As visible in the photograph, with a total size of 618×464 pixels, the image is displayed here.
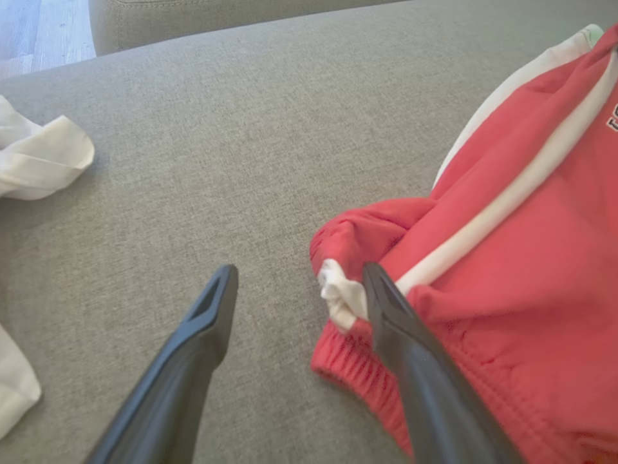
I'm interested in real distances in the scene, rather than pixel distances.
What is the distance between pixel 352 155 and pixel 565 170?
9.9 centimetres

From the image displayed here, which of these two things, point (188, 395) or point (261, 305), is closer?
point (188, 395)

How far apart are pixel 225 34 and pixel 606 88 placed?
0.242 meters

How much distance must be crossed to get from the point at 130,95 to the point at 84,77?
0.144 feet

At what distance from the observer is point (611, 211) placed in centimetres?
14.0

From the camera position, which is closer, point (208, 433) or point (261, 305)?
point (208, 433)

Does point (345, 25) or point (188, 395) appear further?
point (345, 25)

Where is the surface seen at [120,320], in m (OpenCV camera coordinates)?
(-0.073, 0.034, 0.120)

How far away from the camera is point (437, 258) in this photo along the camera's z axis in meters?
0.117

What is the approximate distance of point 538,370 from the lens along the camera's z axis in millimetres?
108

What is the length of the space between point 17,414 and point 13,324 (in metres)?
0.035

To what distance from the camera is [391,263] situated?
0.120 metres

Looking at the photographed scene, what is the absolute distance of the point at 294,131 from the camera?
0.174m

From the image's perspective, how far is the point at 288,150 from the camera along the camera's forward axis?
166 mm

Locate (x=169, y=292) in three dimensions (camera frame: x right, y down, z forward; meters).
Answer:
(-0.056, 0.025, 0.126)

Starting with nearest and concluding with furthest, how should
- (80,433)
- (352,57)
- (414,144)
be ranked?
(80,433), (414,144), (352,57)

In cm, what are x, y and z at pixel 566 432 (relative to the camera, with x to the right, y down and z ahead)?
(7.9, 6.1, 9.7)

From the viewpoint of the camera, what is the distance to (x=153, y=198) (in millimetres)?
147

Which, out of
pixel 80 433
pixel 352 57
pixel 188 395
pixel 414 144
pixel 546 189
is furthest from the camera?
pixel 352 57

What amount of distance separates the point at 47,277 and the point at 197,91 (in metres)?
0.130

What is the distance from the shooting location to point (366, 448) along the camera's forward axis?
0.107 metres

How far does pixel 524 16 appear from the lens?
268 millimetres
